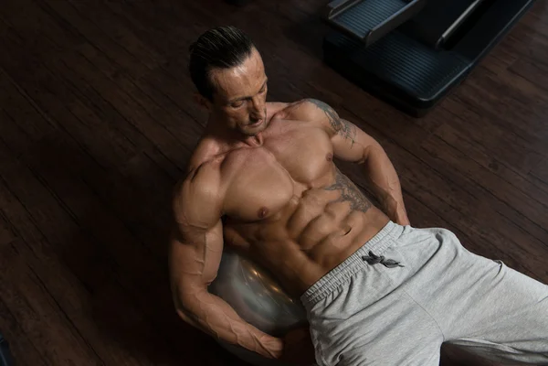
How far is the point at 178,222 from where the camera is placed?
95 centimetres

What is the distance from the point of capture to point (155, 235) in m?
1.56

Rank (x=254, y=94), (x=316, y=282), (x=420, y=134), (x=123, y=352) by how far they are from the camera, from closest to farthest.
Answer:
(x=254, y=94), (x=316, y=282), (x=123, y=352), (x=420, y=134)

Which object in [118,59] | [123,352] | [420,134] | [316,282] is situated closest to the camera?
[316,282]

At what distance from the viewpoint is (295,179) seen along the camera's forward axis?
1044 millimetres

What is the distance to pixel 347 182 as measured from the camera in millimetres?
1126

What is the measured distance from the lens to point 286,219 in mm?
1036

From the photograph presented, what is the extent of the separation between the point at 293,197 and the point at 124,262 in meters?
0.71

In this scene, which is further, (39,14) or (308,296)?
(39,14)

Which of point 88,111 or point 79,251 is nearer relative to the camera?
point 79,251

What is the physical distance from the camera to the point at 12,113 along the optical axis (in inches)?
75.0

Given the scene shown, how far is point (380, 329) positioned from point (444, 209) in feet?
2.34

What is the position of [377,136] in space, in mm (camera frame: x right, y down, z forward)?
(358, -159, 1758)

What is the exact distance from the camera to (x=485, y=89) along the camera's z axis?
1.89 meters

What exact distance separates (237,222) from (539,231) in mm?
988

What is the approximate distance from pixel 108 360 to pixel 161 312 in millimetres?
181

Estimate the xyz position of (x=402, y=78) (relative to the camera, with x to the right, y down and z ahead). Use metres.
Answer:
(0.44, -0.36, 1.76)

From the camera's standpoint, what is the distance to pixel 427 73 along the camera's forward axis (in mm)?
1756

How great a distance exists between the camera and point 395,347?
94 centimetres

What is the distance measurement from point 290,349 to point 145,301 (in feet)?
1.83

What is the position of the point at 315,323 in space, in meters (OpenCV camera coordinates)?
(0.08, 0.28, 1.03)

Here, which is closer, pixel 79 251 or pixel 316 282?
pixel 316 282

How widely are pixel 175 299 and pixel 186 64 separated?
1.26 metres
